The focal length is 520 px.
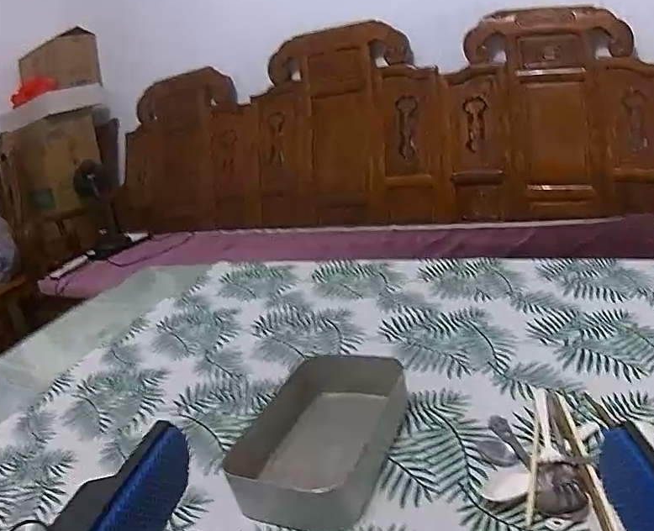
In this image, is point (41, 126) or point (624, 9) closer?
point (624, 9)

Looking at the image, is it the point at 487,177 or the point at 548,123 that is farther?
the point at 487,177

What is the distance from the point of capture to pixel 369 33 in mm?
1595

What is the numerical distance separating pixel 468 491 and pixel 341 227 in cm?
137.0

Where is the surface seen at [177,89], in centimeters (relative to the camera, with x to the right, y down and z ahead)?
(-63.2, -72.6, 200.7)

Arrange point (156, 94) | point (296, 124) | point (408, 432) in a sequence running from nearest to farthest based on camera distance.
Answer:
point (408, 432) → point (296, 124) → point (156, 94)

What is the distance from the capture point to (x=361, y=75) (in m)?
1.64

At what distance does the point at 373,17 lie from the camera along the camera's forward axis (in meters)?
1.59

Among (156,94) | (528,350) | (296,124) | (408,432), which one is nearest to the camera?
(408,432)

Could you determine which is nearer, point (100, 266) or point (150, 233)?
point (100, 266)

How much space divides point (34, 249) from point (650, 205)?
7.185ft

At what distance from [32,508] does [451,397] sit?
1.631 feet

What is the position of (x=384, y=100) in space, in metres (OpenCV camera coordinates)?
(0.178, -0.538, 1.621)

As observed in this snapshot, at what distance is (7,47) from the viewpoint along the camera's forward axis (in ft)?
6.78

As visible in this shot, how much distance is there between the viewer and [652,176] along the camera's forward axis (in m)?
1.26

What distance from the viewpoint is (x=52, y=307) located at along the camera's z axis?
1708 mm

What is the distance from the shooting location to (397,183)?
162.8cm

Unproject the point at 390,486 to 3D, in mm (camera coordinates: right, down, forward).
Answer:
(54, 201, 437)

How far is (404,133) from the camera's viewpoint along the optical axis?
1604 millimetres

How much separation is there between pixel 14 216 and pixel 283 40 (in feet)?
4.34

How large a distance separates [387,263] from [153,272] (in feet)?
1.92

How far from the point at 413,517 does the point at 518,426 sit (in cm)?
15.4

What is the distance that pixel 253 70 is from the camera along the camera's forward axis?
186.2 centimetres
